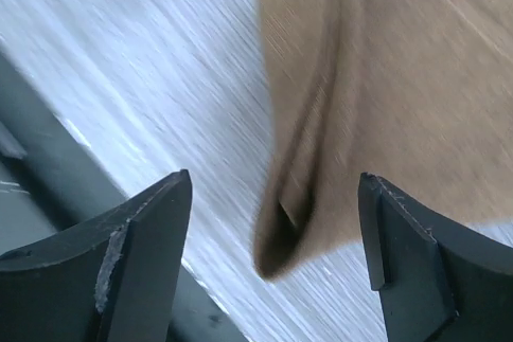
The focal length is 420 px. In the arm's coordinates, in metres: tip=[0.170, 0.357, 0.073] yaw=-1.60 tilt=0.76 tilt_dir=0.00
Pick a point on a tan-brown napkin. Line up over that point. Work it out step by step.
Tan-brown napkin: pixel (441, 18)
Going straight down, the gripper lands at: (280, 160)
Offset right in the picture ≈ 0.075 m
Offset up in the picture ≈ 0.069 m
Picture right, in the arm's axes = (cos(yaw), sin(yaw)) = (cos(-1.60), sin(-1.60)) = (-0.029, -1.000)
Picture up, in the arm's axes = (-sin(yaw), cos(yaw)) = (1.000, -0.029)
Move = offset right × picture right + offset up × picture up = 0.075 × (-0.029, -1.000) + 0.069 × (1.000, -0.029) = (0.067, -0.077) m
Goal = tip + move = (0.170, 0.357) + (0.067, -0.077) = (0.237, 0.280) m
Length of the move = √(0.067² + (-0.077)²) = 0.102 m
Lined up before moving (within 0.02 m)? 0.102 ≥ 0.02, so no
